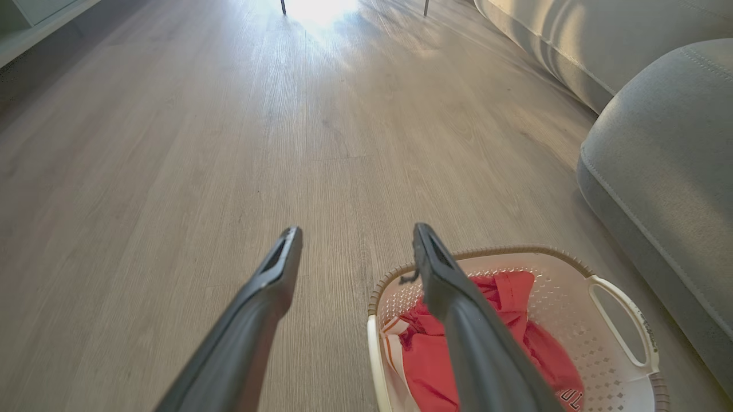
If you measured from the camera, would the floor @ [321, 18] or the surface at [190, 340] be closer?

surface at [190, 340]

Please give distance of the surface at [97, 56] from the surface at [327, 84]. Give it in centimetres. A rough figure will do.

107

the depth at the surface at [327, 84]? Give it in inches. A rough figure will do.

38

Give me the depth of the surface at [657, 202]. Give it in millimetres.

397

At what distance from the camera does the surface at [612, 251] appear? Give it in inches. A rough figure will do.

21

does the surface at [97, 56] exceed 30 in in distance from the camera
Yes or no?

yes

